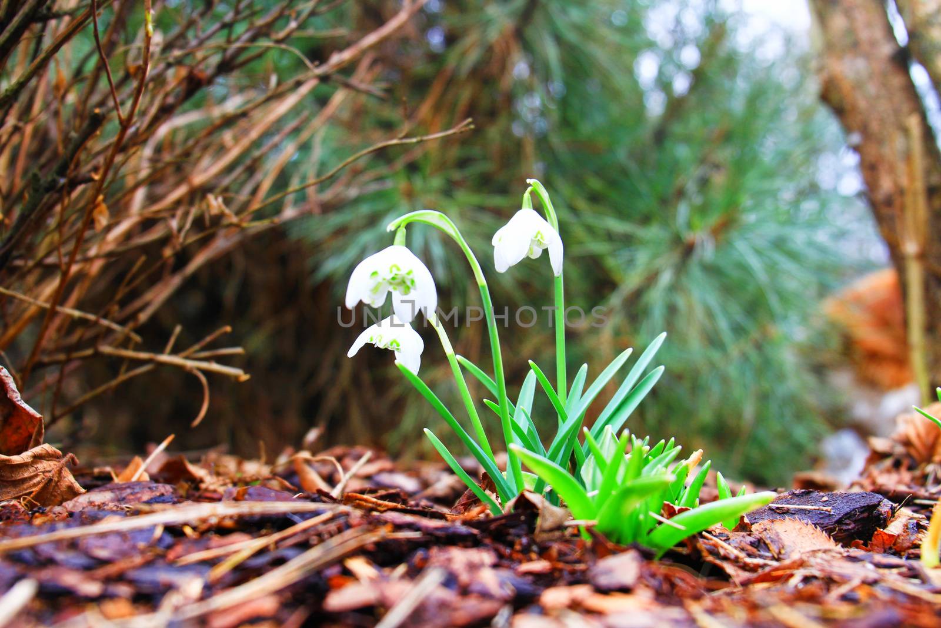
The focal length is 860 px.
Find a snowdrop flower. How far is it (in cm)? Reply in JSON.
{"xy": [395, 281], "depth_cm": 30.5}
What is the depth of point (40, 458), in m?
0.31
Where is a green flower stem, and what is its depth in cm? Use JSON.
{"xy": [491, 328], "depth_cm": 30.9}
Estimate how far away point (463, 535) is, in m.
0.27
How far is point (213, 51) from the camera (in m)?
0.37
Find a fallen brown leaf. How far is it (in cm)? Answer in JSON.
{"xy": [793, 537], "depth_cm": 29.9}
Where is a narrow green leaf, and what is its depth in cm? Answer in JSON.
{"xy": [461, 435], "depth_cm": 30.4}
